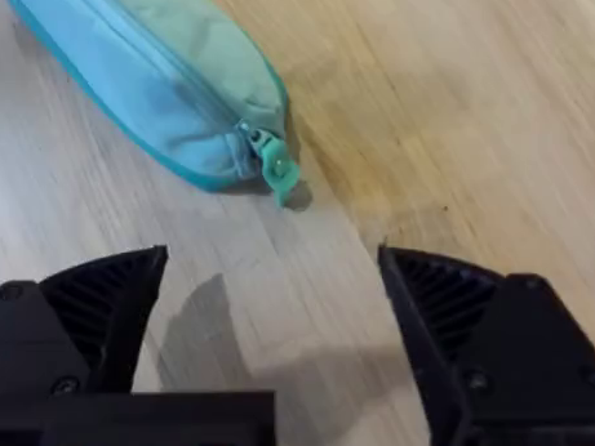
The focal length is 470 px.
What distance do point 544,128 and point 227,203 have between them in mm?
186

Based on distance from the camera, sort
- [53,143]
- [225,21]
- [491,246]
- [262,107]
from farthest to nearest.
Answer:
[53,143] → [491,246] → [225,21] → [262,107]

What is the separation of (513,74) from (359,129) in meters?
0.10

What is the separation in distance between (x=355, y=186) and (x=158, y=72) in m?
0.13

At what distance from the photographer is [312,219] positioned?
27.5 centimetres

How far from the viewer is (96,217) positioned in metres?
0.28

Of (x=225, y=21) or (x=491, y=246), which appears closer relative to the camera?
(x=225, y=21)

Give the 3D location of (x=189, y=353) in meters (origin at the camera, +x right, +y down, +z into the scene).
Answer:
(-0.061, 0.074, 0.265)

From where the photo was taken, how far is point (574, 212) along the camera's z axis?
10.50 inches

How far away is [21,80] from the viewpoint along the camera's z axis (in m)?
0.30

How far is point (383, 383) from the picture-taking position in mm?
256

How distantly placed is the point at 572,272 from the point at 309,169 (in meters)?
0.15

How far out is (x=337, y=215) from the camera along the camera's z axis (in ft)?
0.90

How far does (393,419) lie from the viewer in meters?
0.25

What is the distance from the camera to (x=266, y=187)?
0.28 m

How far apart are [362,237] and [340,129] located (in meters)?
0.07

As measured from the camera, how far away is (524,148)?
0.901ft

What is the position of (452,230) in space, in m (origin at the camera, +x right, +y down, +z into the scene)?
(0.086, 0.004, 0.269)

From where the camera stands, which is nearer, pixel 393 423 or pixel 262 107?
pixel 262 107

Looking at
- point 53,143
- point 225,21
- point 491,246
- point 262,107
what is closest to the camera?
point 262,107

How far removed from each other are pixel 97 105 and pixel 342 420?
0.24 metres

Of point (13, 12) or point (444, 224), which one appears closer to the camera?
point (444, 224)

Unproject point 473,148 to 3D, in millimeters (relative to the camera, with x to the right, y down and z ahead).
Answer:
(100, -43, 276)
